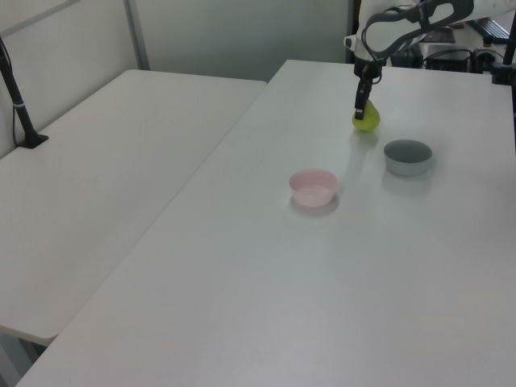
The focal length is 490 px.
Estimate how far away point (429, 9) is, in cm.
103.4
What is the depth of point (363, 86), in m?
1.325
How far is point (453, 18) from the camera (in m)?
1.016
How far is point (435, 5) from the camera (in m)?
1.023
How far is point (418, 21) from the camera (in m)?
1.057
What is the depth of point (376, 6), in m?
1.190
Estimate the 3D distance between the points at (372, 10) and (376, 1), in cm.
2.4
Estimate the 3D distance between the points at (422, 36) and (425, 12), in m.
0.154
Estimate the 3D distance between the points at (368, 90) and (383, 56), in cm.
19.2
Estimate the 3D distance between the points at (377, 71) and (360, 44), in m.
0.089
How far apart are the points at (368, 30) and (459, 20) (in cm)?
19.8
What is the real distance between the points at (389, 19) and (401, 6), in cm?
10.4
